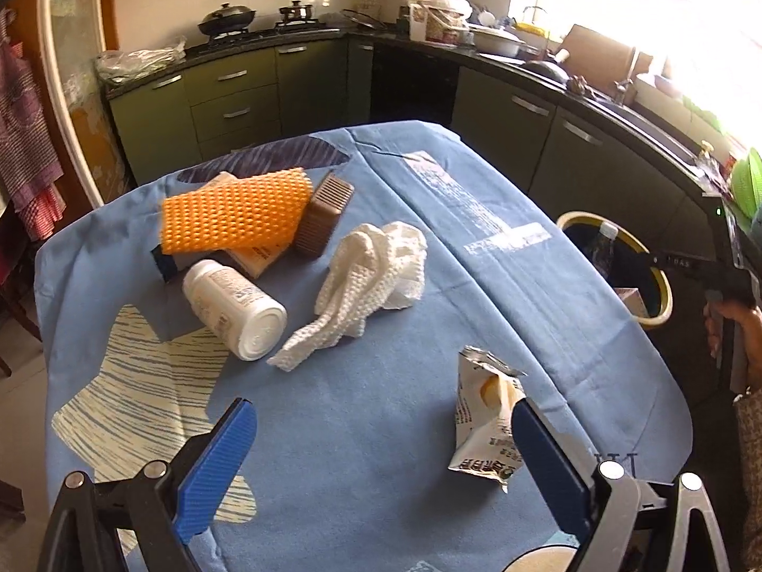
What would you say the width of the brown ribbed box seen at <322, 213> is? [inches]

1.1

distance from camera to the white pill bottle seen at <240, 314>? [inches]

7.7

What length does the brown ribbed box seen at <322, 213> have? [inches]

2.8

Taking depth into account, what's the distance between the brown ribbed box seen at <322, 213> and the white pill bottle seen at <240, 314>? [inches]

4.0

